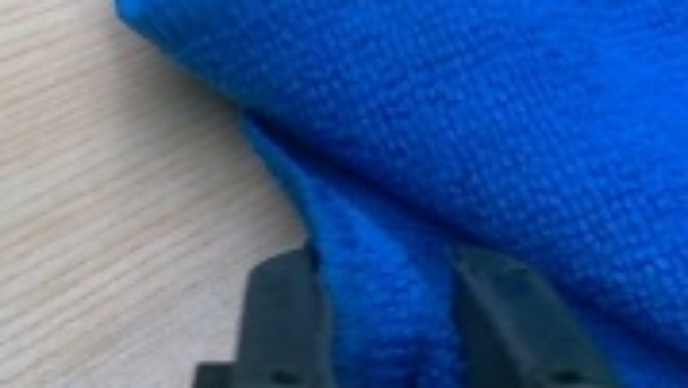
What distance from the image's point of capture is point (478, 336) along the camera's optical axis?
8.8cm

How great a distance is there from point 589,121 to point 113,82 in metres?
0.076

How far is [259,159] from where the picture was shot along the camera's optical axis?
0.434 ft

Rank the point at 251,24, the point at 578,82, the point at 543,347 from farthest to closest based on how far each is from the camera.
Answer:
the point at 578,82
the point at 251,24
the point at 543,347

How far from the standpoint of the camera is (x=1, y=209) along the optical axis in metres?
0.124

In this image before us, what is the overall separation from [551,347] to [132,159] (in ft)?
0.253

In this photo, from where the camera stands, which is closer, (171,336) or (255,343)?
(255,343)

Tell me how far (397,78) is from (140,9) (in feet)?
0.120

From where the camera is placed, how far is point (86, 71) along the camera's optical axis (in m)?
0.140

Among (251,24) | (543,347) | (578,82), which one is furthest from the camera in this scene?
(578,82)

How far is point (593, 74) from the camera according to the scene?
12.1 cm

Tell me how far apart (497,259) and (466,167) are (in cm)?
1.1

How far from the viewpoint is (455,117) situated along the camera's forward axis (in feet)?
0.333

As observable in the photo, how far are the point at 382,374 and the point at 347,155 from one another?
0.027m

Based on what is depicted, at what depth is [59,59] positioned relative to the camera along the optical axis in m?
0.141

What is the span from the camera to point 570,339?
0.261 ft

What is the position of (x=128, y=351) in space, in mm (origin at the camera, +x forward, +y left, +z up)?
(114, 30, -22)

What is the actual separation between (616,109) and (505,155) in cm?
2.9

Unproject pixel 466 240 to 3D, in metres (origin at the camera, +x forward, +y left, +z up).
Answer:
(0.103, -0.015, -0.006)

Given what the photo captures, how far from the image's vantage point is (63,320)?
0.115m

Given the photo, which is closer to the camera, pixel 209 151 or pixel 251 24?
pixel 251 24

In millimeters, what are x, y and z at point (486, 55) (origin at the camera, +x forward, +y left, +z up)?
(116, -19, 18)
